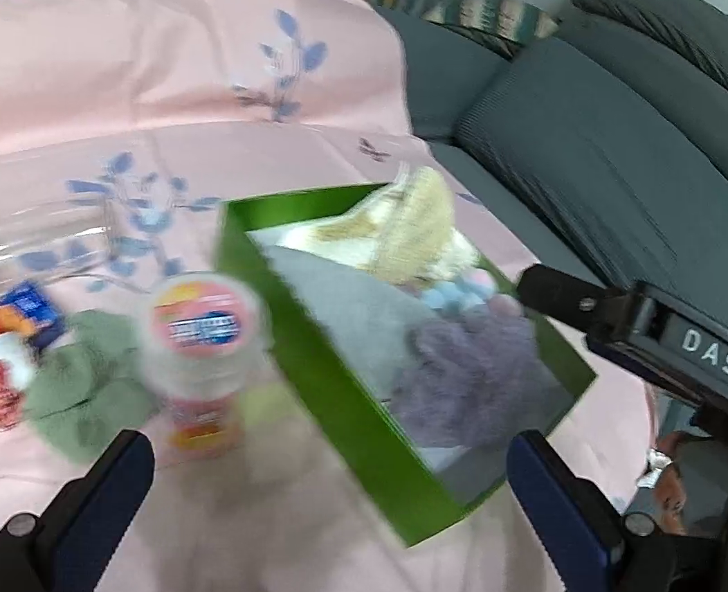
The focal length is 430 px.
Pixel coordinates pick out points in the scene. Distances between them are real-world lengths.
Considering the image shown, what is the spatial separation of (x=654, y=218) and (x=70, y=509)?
82.6 cm

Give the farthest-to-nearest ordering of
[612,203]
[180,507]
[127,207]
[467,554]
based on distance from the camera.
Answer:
[612,203], [127,207], [467,554], [180,507]

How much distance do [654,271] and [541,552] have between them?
0.561 m

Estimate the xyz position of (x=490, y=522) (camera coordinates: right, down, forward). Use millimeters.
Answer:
(97, 166, 273)

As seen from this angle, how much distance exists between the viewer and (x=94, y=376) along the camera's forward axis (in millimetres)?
217

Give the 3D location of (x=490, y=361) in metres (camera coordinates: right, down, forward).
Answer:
(0.085, 0.043, 0.273)

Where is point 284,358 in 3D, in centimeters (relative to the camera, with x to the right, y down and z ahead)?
(-5.6, 4.4, 29.3)

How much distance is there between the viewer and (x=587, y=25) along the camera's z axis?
0.775 meters

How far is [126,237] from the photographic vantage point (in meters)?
0.349

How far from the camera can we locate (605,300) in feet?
0.437

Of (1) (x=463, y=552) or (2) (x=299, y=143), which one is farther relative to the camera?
(2) (x=299, y=143)

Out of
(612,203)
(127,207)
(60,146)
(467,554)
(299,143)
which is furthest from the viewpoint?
(612,203)

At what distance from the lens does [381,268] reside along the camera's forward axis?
35.4cm

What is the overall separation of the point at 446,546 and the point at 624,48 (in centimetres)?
101.8

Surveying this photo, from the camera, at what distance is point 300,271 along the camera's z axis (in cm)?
28.5

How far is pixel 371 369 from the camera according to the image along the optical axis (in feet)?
0.914

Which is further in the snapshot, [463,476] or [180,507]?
[463,476]

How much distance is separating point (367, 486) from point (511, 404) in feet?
0.399

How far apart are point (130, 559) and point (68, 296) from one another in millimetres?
214

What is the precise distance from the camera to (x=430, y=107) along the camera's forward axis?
32.28 inches

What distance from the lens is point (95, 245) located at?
0.330m

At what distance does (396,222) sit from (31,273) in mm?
329
